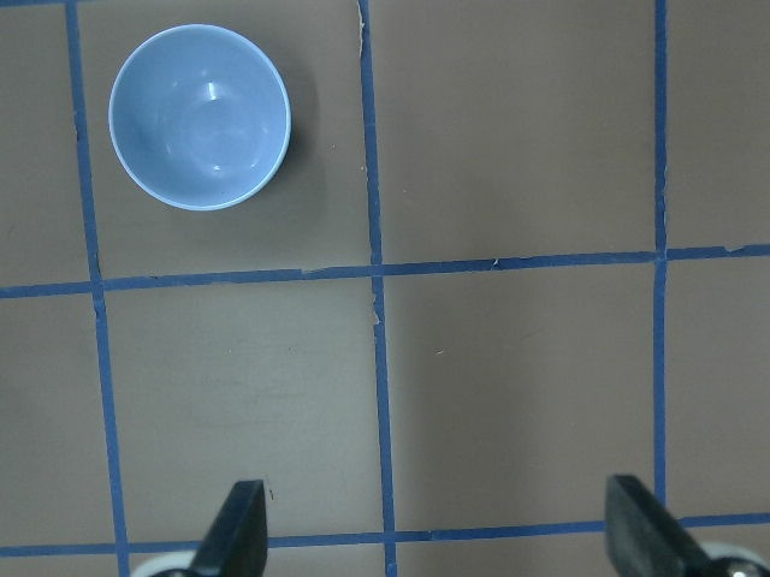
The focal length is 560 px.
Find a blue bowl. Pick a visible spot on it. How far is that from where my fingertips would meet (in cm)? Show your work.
Where the fingertips would meet: at (431, 490), depth ≈ 16.0 cm
Blue bowl: at (200, 117), depth ≈ 45.7 cm
Forward = object depth − fingertip depth = 45.7 − 16.0 = 29.7 cm
Right of the fingertips ≈ -16.6 cm
Down from the fingertips ≈ -20.0 cm
Straight-line distance = √(forward² + right² + down²) = √(29.7² + (-16.6)² + (-20.0)²) = 39.5 cm
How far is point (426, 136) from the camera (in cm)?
46.7
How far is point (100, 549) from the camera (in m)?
0.50
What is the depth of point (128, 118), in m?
0.42
